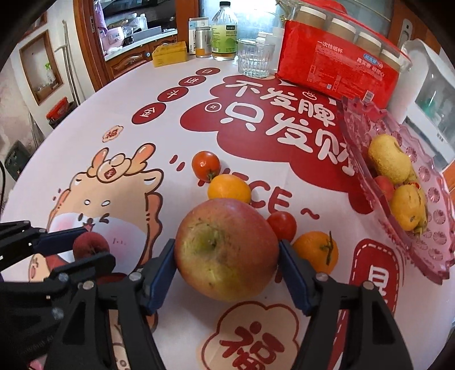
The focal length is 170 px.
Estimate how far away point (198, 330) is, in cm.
10.2
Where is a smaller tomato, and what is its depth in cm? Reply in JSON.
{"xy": [281, 226], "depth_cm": 12.6}
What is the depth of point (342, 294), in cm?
6.3
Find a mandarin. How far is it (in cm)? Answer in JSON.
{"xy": [316, 251], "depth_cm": 10.4}
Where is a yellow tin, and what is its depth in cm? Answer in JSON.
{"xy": [169, 54], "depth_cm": 35.1}
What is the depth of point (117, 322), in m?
0.096
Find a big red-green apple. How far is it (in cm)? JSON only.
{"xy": [225, 250], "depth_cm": 8.3}
